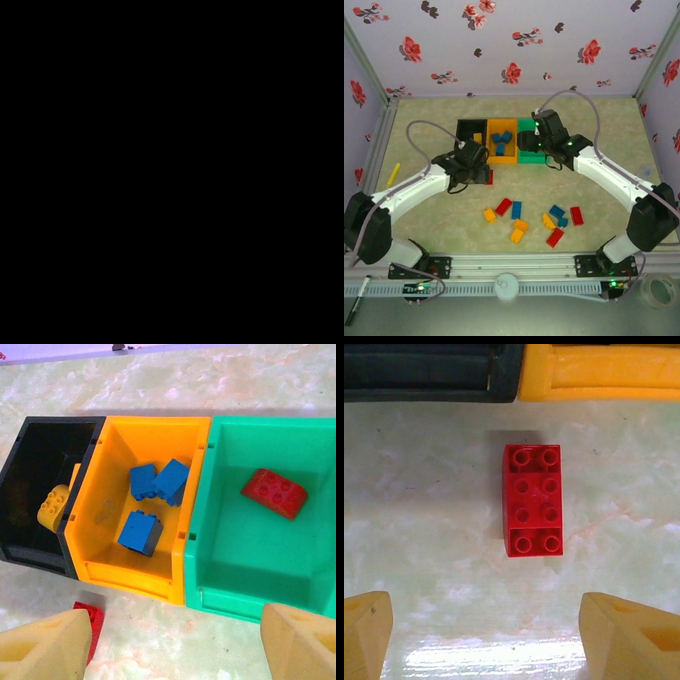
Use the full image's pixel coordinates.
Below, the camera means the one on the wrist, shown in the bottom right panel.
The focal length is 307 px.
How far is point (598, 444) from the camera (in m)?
0.197
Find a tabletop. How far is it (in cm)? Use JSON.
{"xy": [373, 508], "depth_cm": 18.5}
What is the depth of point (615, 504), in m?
0.197
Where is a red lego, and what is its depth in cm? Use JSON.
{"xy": [533, 499], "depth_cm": 17.2}
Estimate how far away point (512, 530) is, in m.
0.173
